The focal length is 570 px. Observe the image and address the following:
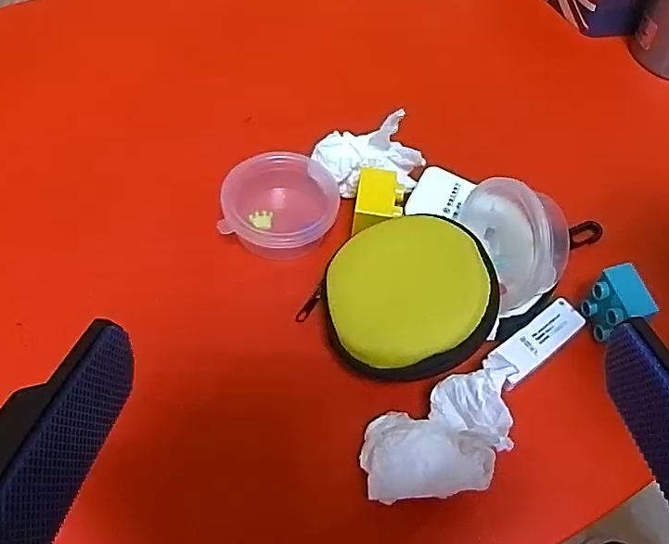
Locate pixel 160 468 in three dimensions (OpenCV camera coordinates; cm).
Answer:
(-7.3, 8.5, 22.5)

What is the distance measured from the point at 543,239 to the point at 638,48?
318 millimetres

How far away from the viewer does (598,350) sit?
0.877 ft

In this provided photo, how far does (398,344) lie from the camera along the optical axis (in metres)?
0.233

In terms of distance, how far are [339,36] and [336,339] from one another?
0.266 m

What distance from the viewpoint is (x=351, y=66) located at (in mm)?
390

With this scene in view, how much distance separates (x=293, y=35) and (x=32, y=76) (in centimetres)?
20.6

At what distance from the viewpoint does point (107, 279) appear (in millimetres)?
276

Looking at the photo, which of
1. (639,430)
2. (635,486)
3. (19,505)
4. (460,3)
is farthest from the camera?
(460,3)

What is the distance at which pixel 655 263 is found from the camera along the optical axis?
0.302 m

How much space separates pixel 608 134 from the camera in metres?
0.367

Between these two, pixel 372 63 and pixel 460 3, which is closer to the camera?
pixel 372 63

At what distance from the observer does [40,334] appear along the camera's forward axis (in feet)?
0.835

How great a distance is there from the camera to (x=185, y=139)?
33.7 cm

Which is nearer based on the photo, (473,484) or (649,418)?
(649,418)

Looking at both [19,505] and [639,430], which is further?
[639,430]

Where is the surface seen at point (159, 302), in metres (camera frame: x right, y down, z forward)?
(-0.086, 0.017, 0.272)

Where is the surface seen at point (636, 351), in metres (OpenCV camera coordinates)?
(0.056, 0.017, 0.096)

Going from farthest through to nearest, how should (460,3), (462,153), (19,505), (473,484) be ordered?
(460,3), (462,153), (473,484), (19,505)

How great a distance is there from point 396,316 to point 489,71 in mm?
250

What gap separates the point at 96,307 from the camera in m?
0.266

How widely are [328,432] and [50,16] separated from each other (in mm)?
409

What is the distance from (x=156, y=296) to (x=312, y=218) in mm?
89
